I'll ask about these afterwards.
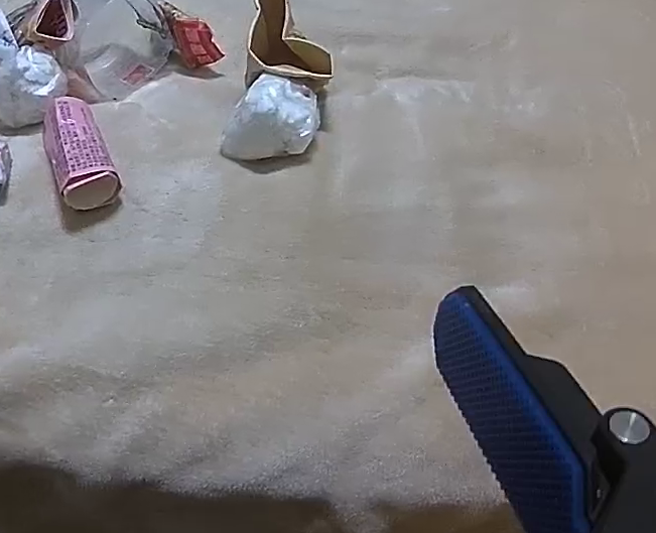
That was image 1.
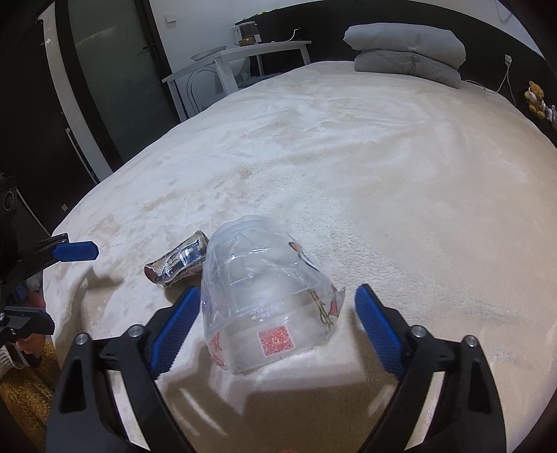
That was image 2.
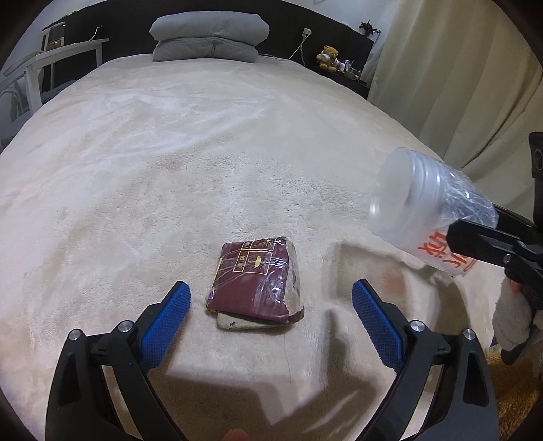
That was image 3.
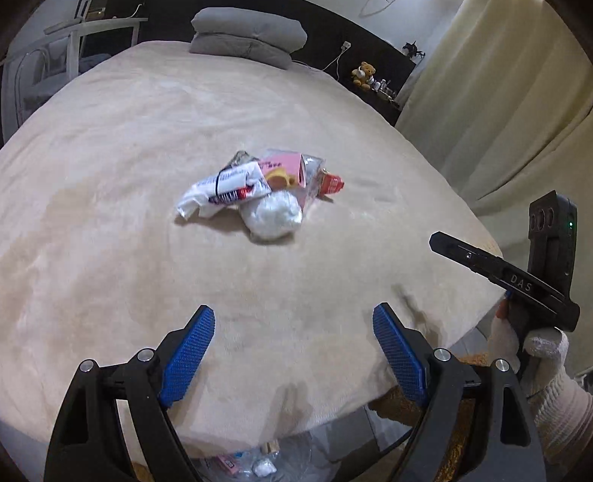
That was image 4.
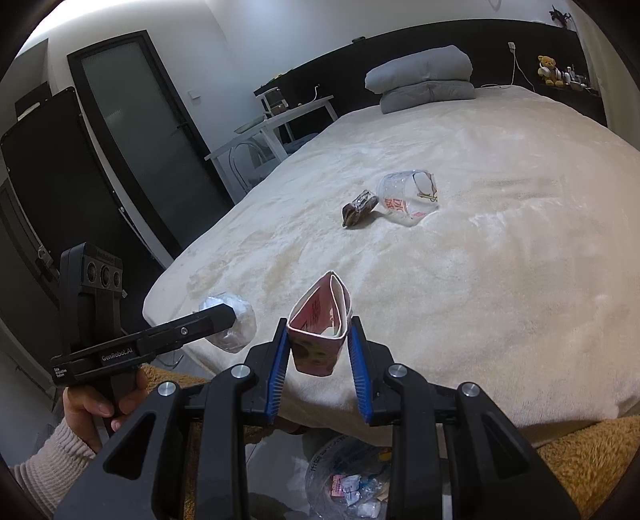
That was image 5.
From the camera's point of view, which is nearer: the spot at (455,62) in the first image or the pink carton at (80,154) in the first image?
pink carton at (80,154) in the first image
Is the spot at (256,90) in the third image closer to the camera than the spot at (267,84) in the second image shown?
Yes.
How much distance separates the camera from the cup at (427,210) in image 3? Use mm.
83
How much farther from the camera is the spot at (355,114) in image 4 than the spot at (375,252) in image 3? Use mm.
635
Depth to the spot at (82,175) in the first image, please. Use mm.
294
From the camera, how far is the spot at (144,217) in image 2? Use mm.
251
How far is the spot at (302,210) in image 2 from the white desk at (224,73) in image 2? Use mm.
1005
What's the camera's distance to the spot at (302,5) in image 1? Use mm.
478
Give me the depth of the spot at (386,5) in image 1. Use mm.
489
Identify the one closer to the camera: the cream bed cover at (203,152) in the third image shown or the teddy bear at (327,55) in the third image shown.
cream bed cover
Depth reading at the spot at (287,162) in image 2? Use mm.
249
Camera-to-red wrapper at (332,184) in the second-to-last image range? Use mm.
320
